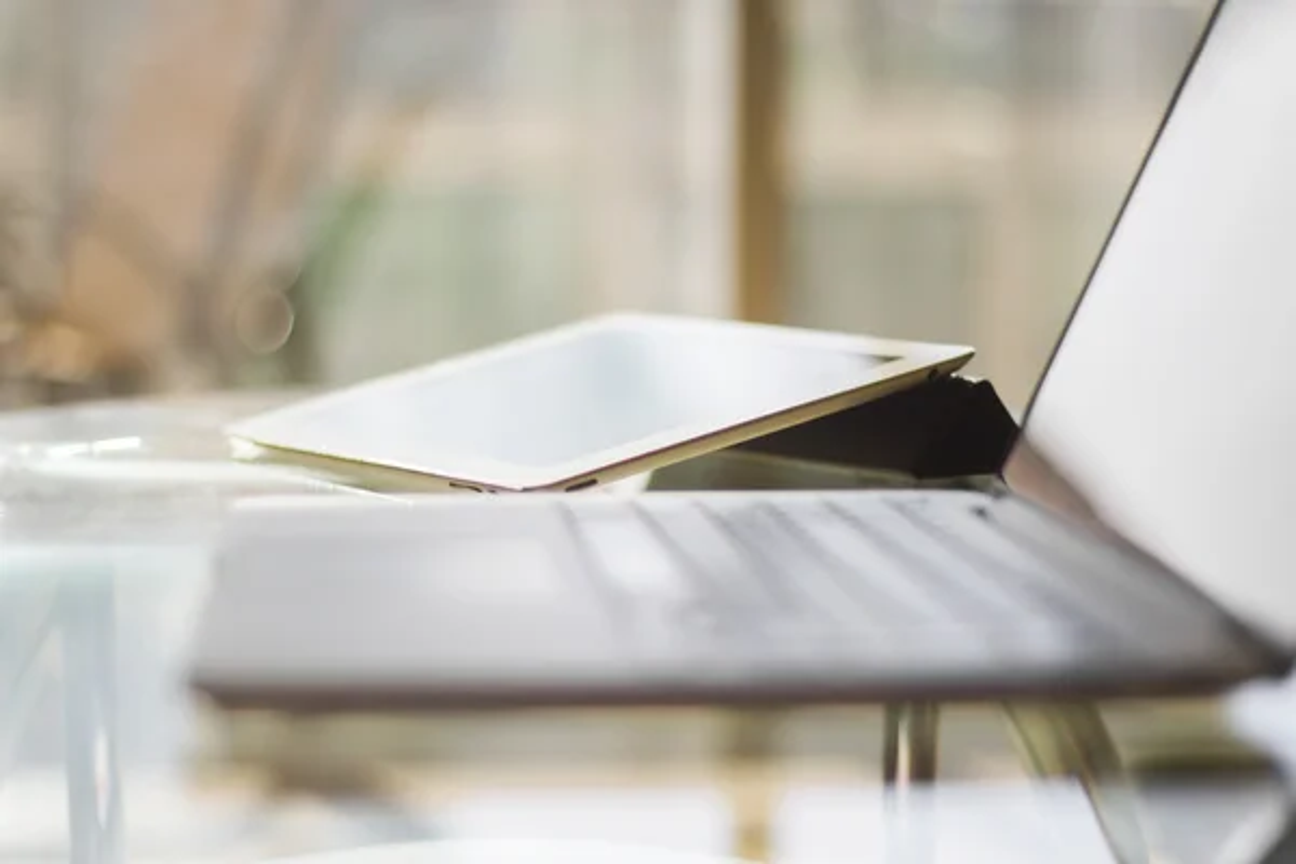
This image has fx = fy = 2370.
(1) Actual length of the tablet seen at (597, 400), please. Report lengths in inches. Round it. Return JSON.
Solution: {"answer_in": 9}
